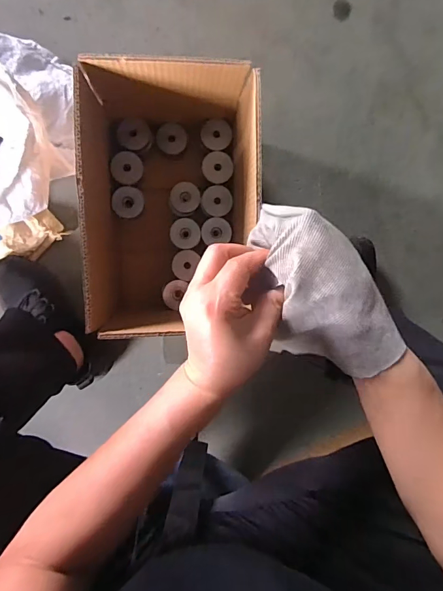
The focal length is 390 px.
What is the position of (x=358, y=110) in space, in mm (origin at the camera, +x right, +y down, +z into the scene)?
(246, -332, 697)

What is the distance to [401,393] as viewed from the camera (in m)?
0.274

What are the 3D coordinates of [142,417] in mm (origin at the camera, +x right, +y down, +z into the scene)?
(-60, 93, 297)

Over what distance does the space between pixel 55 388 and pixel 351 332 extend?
408 mm

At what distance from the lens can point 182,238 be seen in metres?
0.613

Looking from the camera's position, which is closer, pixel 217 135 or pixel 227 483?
pixel 227 483

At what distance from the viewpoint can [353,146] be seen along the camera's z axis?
0.703 metres

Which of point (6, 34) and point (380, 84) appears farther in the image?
point (380, 84)

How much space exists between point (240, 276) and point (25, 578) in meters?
0.241

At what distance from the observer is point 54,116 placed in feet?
1.903

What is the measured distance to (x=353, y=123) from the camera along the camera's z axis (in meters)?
0.698

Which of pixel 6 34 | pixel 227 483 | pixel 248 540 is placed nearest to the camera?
pixel 248 540

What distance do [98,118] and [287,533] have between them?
1.775ft

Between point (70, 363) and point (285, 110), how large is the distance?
54.9cm

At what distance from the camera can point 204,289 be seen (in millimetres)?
268

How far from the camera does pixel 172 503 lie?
16.43 inches

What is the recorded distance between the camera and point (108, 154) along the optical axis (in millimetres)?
571

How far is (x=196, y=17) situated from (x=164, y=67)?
1.020 ft

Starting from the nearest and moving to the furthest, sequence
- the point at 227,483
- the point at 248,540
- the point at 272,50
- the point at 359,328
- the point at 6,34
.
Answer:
the point at 359,328
the point at 248,540
the point at 227,483
the point at 6,34
the point at 272,50

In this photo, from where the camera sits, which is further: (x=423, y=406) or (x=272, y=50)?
(x=272, y=50)

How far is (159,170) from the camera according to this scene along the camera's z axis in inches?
26.39

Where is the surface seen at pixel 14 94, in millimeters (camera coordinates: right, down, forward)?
(-210, -204, 393)

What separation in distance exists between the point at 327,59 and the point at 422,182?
28.6cm
